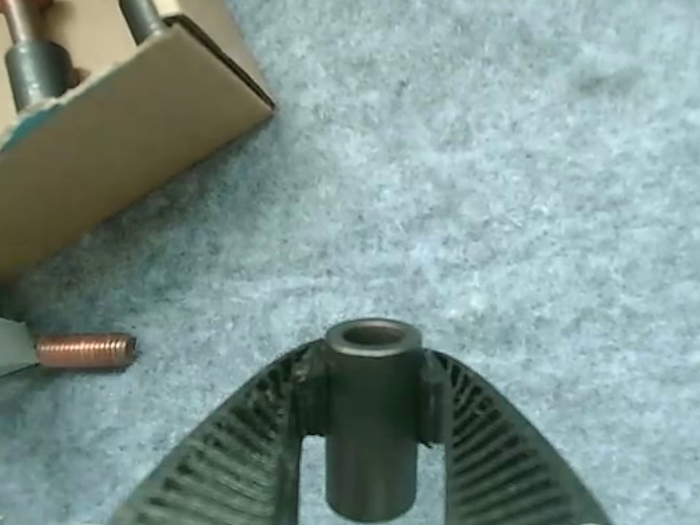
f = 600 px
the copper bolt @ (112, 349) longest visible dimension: 3 centimeters
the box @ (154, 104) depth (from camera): 15 centimeters
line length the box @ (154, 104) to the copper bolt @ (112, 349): 7 centimeters
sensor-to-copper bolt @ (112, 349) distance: 17 centimeters
